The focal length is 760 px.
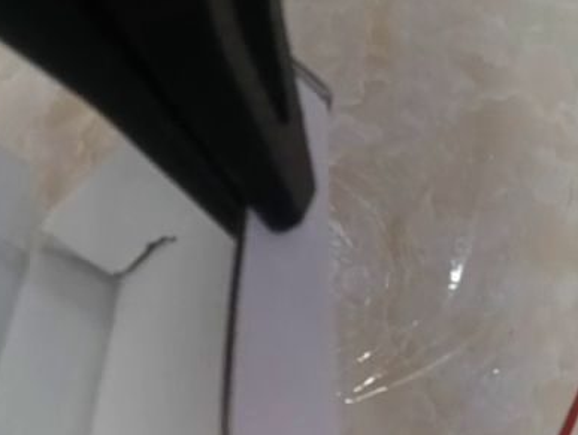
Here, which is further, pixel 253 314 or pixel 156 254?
pixel 156 254

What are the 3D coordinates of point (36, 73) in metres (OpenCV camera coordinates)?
(-0.104, -0.059, 0.303)

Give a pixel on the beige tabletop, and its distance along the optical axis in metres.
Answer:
(532, 103), 0.346 metres

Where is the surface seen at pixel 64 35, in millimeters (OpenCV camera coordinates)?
(-28, -23, 92)

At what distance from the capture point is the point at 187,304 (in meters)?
0.159

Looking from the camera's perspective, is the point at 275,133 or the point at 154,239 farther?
the point at 154,239

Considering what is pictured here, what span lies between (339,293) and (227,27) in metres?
0.224

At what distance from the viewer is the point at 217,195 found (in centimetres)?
10.9

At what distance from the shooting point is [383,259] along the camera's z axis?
317 mm

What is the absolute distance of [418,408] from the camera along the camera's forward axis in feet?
1.009

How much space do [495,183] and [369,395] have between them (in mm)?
110

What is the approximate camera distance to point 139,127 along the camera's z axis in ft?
0.331

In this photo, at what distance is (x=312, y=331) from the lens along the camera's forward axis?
0.111 m

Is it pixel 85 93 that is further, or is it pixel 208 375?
pixel 208 375

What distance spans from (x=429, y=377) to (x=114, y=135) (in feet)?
0.538

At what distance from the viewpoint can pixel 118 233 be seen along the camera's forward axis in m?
0.185

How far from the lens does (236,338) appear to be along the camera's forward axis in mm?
93

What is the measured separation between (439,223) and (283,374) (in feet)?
0.777
